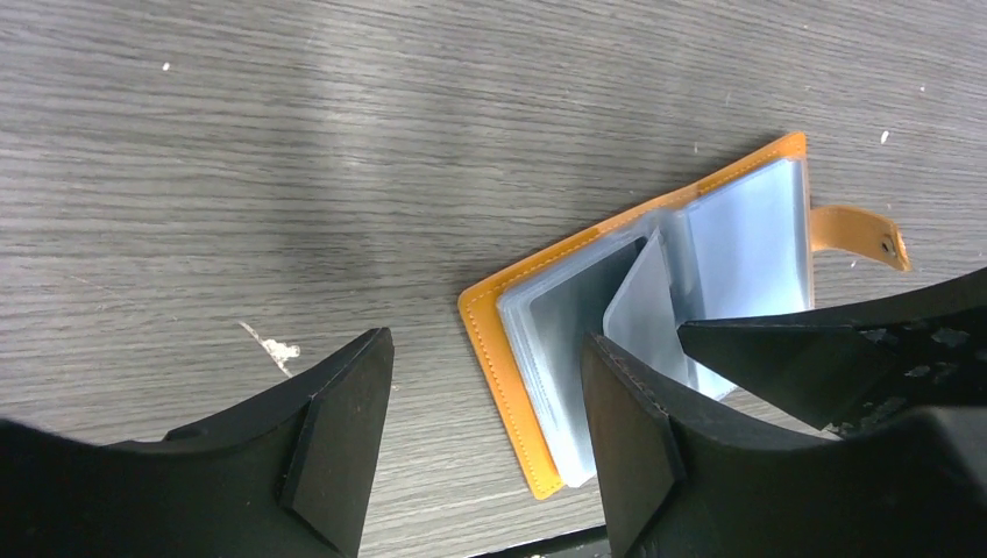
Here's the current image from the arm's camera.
Am I, at my fingertips, closer than 3.4 centimetres to the white scuff near [282, 351]?
Answer:
No.
how far to the card holder near [851, 229] from the fingertips
(Unit: centimetres)
Answer:
17.7
